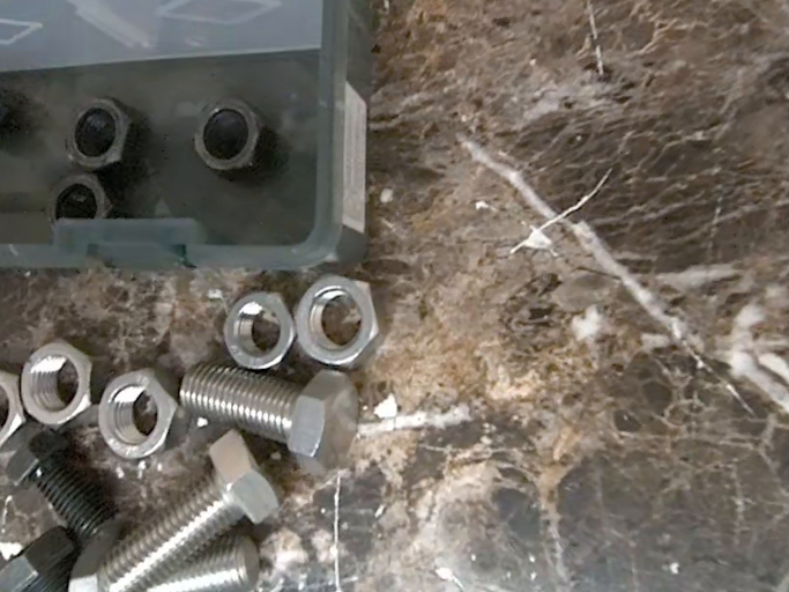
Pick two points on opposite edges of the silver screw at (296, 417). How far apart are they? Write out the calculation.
Actual span ≈ 5.0 cm
Edge pixels: (188, 412), (357, 421)
Span in the image = sqrt((357 - 188)^2 + (421 - 412)^2) = 169 px
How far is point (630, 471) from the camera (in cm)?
21.1
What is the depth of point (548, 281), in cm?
22.0
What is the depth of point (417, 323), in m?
0.23
